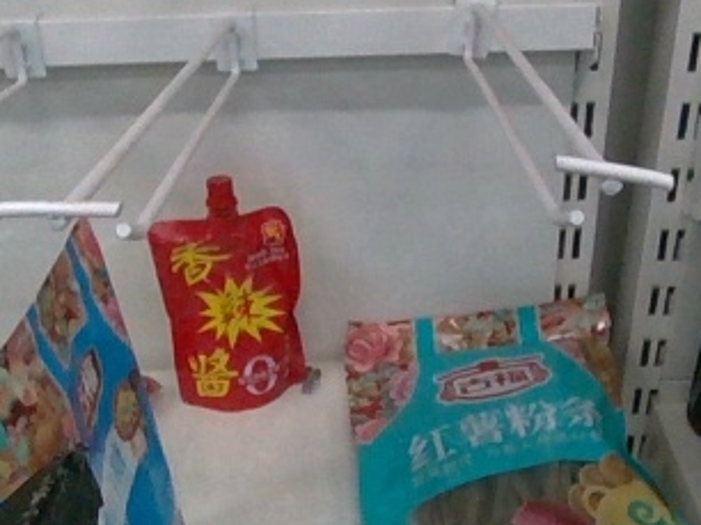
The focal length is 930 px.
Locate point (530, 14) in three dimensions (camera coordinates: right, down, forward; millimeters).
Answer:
(114, -157, 582)

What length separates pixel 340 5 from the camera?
1.936 ft

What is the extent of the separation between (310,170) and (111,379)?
25.4 centimetres

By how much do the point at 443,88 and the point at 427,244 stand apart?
0.121 metres

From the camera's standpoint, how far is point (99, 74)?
2.001 feet

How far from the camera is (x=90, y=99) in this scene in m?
0.619

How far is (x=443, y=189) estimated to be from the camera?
665 millimetres

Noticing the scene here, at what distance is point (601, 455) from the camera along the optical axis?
54.1cm

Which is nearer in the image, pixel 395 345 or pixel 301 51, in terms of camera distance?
pixel 301 51

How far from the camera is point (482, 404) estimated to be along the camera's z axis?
1.982 feet

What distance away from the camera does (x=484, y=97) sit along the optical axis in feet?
2.072

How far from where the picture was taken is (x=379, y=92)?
624 mm

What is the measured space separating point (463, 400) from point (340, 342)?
139 millimetres

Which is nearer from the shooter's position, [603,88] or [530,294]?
[603,88]

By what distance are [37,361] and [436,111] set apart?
1.147ft

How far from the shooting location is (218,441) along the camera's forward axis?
64.8 cm

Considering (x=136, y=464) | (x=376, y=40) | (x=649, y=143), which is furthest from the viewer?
(x=649, y=143)

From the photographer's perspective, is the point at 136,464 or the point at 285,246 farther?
the point at 285,246

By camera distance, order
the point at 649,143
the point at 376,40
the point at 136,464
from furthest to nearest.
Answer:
the point at 649,143
the point at 376,40
the point at 136,464

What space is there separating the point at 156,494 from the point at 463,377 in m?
0.244

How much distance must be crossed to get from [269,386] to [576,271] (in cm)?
25.2

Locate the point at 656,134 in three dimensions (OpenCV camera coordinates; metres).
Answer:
(0.219, -0.092, 0.654)

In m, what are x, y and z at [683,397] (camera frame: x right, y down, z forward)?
(0.272, 0.111, 0.737)
